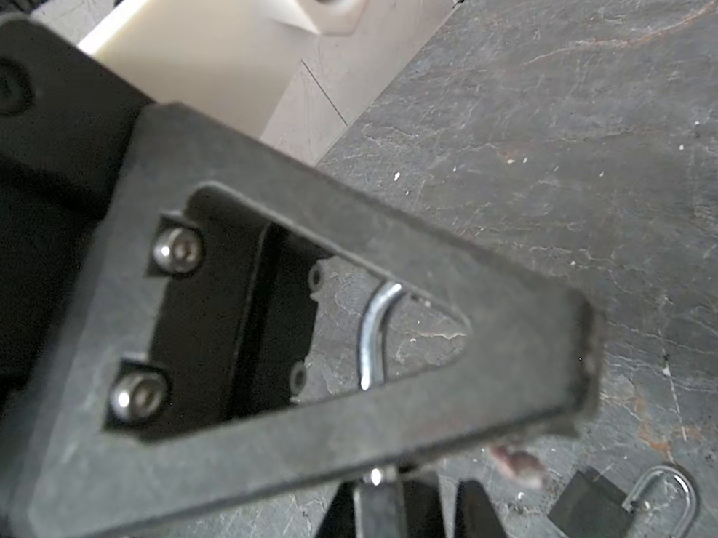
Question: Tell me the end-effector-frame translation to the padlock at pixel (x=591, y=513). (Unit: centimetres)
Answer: right by 9.1; down by 14.5; forward by 9.4

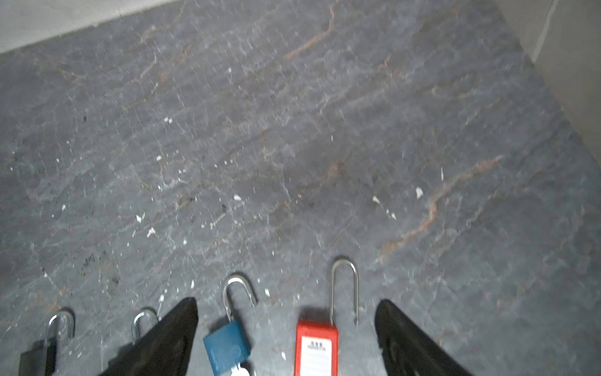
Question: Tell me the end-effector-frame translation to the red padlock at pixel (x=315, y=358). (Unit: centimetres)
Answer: right by 2.7; down by 12.4; forward by 4.2

